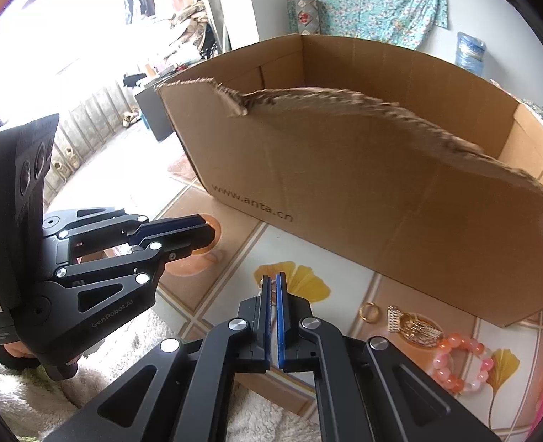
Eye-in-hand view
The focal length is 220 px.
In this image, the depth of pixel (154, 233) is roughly 136 millimeters.
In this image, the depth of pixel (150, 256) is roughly 107 millimeters.
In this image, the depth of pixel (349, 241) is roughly 129 millimeters.
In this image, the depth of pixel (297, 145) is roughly 93 millimeters.
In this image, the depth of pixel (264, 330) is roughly 78 millimeters.
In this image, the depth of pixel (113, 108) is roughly 1614 millimeters.
